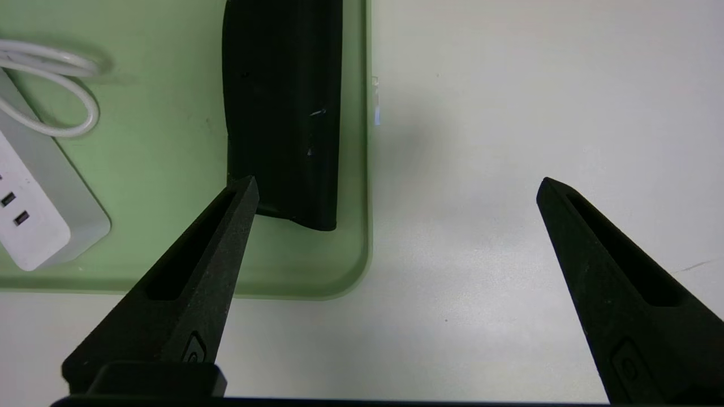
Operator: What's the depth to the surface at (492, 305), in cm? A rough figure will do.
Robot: Roughly 24 centimeters.
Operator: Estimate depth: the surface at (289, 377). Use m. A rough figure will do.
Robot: Roughly 0.26 meters.
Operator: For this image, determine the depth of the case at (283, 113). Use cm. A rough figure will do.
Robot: Roughly 20 centimeters.
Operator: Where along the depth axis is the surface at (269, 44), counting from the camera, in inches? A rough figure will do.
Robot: Roughly 8 inches.
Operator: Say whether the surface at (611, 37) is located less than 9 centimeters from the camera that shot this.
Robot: No.
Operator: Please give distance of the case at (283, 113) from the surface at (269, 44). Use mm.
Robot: Roughly 36 millimeters.
